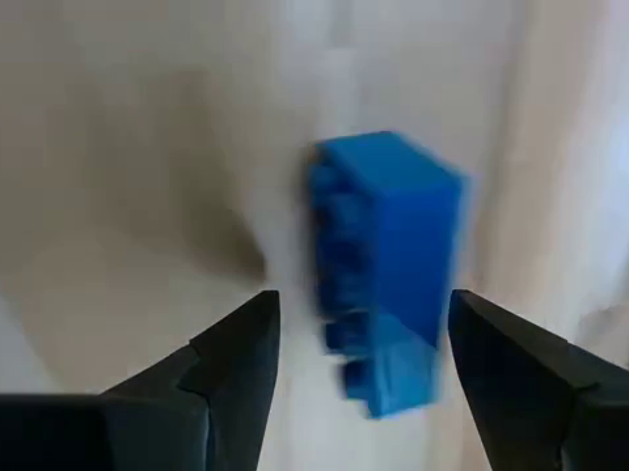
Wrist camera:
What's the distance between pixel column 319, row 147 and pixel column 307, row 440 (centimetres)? Roughly 11.3 centimetres
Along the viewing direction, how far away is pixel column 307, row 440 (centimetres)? Roughly 15.7 centimetres
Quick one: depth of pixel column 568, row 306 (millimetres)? Roughly 164 millimetres
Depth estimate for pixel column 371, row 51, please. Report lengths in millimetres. Roughly 93 millimetres
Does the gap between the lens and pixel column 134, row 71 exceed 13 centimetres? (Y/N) N
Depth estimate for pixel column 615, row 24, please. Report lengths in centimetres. Roughly 10.8 centimetres
